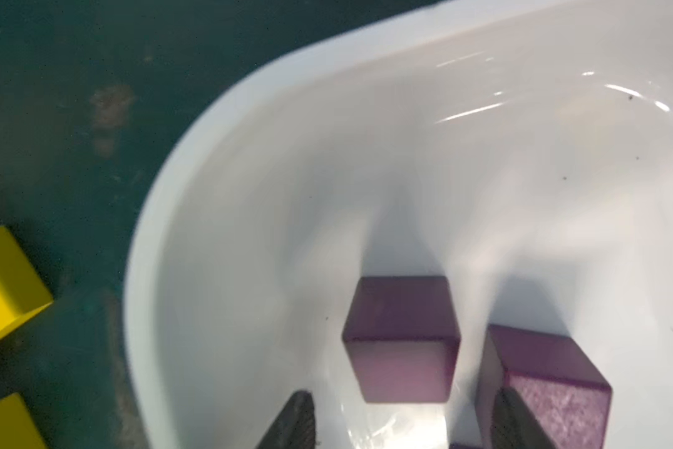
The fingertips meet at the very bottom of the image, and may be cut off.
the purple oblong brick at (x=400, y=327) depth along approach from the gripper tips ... 0.6 inches
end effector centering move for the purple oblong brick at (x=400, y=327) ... right by 0.0 inches and up by 0.4 inches
